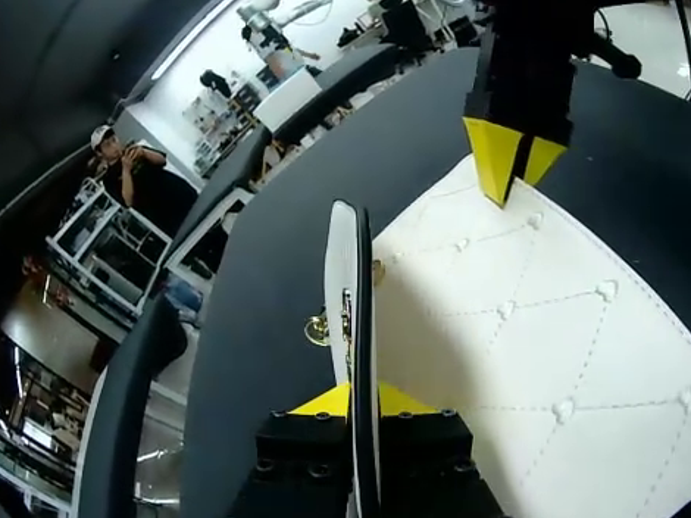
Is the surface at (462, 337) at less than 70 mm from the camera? no
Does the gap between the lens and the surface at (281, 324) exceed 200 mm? yes
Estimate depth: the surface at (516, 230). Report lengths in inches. about 4.9 in
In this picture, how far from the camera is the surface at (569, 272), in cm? about 9.5 cm
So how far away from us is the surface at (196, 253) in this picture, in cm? about 169.9 cm
